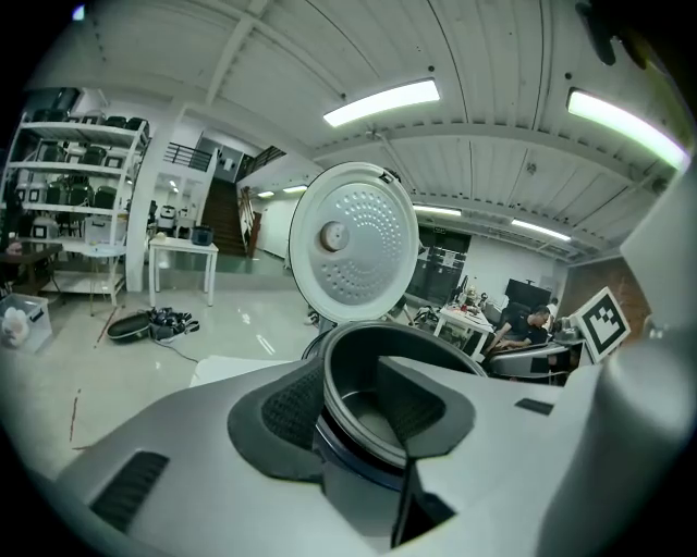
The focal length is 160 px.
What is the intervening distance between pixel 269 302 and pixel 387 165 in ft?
10.405

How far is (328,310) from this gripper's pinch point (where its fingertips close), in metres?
0.136

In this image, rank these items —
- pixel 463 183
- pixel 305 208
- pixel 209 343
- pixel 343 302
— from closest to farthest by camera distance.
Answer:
pixel 305 208 → pixel 343 302 → pixel 209 343 → pixel 463 183

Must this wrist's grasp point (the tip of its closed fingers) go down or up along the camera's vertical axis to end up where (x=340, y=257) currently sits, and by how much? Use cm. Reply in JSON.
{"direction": "up", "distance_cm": 8.5}

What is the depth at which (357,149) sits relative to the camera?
84.99 inches

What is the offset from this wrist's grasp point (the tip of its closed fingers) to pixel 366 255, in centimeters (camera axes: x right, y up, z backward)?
(2.0, 9.3, -17.0)

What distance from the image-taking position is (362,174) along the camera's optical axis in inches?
9.06

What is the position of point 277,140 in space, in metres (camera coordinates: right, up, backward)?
(-1.223, 2.312, -2.159)

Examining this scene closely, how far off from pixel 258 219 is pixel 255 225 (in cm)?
20.3

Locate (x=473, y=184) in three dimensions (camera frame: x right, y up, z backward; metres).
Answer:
(2.169, 1.652, -2.267)

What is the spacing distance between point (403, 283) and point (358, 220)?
17.1 centimetres

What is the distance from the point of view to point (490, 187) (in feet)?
6.947

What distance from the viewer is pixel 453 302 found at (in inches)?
82.98

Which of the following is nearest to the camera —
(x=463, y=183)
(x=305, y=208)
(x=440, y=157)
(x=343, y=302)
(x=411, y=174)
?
(x=305, y=208)

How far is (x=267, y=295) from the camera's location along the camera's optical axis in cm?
273.6

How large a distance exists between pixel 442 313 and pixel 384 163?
268.1 centimetres

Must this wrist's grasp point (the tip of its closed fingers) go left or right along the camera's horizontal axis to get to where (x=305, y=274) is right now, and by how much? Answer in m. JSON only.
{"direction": "left", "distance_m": 0.066}

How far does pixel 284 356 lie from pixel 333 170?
5.517 feet

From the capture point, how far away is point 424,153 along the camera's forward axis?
203.9 centimetres

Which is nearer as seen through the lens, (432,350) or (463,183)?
(432,350)

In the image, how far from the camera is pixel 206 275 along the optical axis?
78.18 inches

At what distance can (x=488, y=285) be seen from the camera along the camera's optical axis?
3.562 meters

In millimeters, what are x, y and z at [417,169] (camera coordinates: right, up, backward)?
(1211, 1952, -2511)

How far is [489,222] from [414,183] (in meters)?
2.005

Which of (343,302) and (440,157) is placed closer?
(343,302)

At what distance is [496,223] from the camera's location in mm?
2935

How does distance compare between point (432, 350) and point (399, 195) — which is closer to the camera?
point (432, 350)
